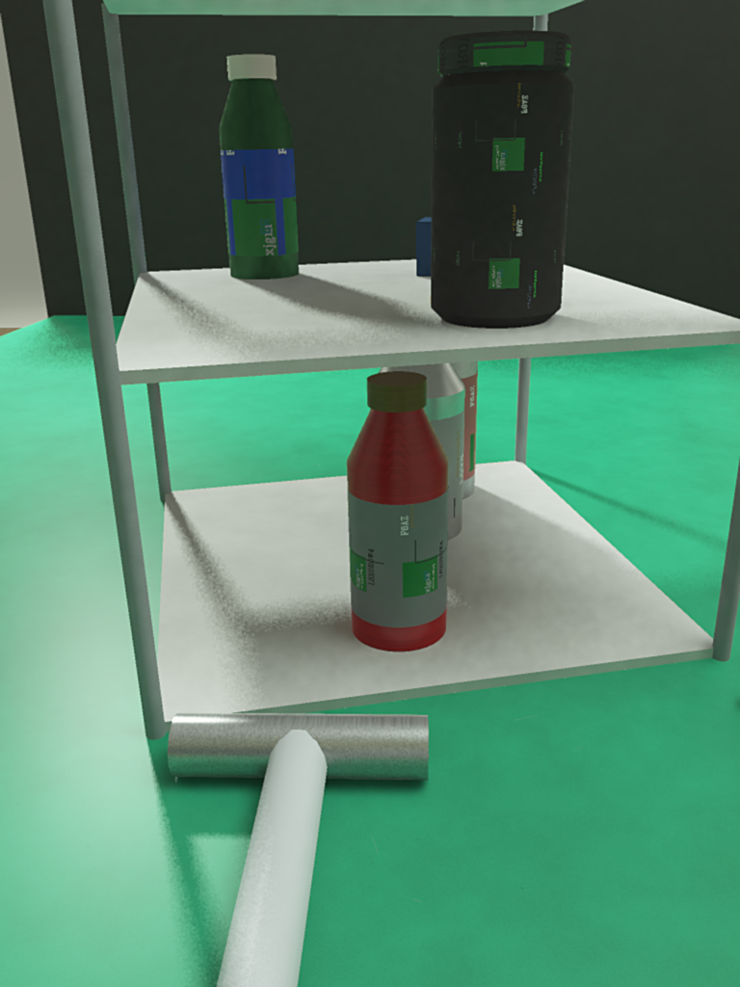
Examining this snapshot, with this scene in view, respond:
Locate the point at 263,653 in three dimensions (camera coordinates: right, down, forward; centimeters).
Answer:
(-5.6, 8.5, 46.4)

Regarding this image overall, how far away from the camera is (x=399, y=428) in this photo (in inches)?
16.83

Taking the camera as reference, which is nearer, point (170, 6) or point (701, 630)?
point (701, 630)

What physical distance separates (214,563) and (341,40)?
964mm

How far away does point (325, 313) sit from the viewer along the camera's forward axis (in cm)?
45.6

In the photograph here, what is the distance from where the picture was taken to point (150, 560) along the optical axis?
58.5 centimetres

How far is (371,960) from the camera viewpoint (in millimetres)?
295

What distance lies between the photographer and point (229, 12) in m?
0.563

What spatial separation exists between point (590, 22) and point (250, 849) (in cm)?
121.0

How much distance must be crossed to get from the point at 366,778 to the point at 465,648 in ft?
0.369

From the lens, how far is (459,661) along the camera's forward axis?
453mm

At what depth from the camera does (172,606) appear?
51.3cm

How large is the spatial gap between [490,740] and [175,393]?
67.6 centimetres

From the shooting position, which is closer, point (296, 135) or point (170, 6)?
point (170, 6)

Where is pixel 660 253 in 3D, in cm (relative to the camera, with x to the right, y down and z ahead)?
(42.6, -35.2, 128.3)

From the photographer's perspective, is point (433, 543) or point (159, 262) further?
point (159, 262)

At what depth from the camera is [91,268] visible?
32.8 cm

